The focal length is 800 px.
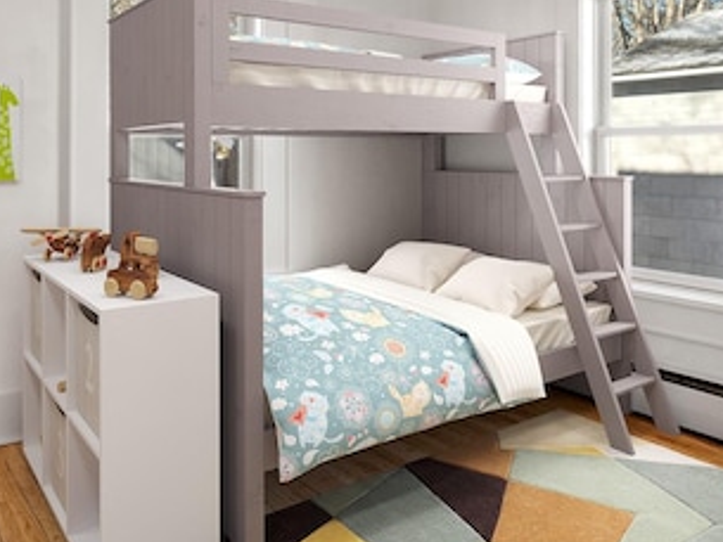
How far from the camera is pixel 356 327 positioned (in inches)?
113

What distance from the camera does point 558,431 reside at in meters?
3.51

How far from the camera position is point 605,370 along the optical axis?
3292mm

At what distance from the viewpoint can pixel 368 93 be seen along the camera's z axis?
2.98 m

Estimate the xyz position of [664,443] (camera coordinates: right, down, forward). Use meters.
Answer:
(1.28, 0.73, 3.40)

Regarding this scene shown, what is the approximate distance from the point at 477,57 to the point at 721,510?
7.10ft

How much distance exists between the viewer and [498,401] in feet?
9.73

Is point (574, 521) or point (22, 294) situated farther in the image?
point (22, 294)

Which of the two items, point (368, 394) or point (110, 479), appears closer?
point (110, 479)

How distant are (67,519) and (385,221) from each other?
2.55m

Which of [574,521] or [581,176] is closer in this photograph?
[574,521]

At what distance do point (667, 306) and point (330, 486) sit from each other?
179 centimetres

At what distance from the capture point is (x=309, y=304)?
3.11 m

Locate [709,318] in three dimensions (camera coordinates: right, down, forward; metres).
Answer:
(1.52, 0.21, 3.49)

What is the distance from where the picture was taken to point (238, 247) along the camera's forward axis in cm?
236

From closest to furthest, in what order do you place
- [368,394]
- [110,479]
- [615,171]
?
[110,479] < [368,394] < [615,171]

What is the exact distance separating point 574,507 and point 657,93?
2030 mm

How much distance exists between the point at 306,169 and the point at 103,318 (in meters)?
2.27

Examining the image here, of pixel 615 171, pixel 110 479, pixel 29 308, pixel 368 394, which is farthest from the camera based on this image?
pixel 615 171

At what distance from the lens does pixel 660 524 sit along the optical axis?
264 cm

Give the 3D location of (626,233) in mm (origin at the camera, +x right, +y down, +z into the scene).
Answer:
(1198, -172, 3610)

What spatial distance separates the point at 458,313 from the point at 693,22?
5.68 ft

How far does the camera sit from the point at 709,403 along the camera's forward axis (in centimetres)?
347
